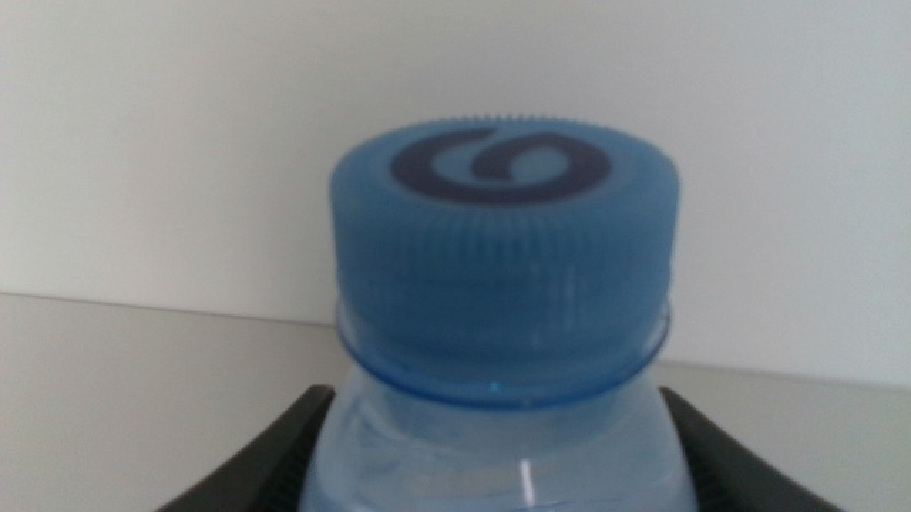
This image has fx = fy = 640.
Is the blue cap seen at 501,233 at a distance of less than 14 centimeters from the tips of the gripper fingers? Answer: No
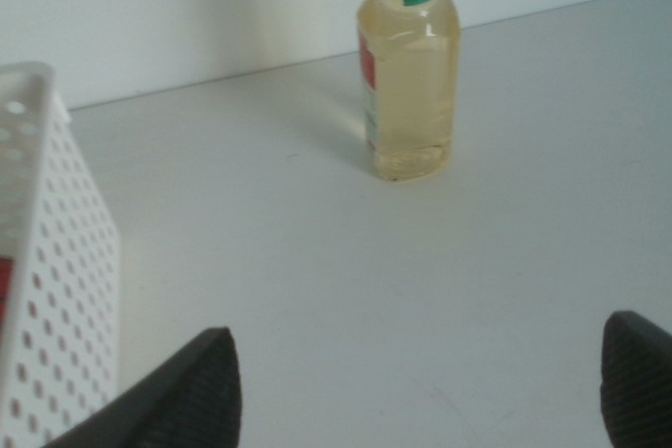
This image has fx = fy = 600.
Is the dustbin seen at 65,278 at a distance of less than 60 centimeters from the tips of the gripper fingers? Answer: Yes
